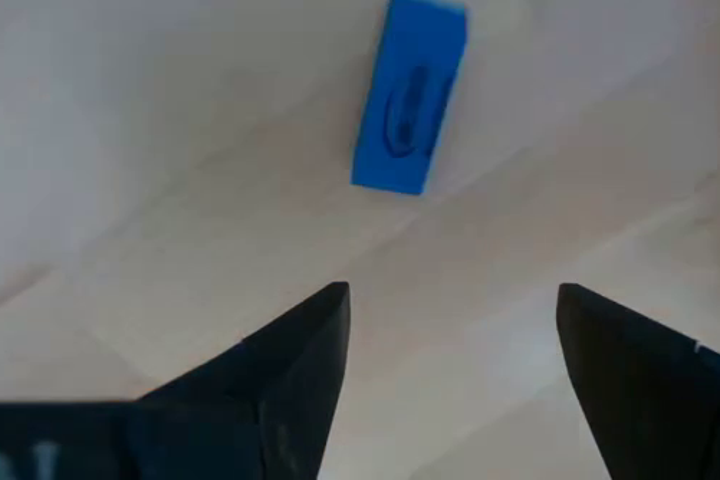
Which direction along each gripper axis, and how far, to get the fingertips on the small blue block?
Shift 1.2 centimeters to the left, 4.4 centimeters up and 3.1 centimeters forward.
